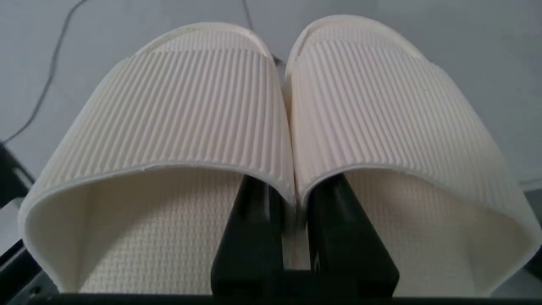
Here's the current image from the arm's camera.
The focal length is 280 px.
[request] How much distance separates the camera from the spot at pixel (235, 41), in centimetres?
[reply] approximately 17.0 centimetres
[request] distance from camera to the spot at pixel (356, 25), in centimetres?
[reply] approximately 18.0 centimetres
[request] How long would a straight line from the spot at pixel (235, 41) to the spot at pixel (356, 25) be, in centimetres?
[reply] approximately 8.1 centimetres
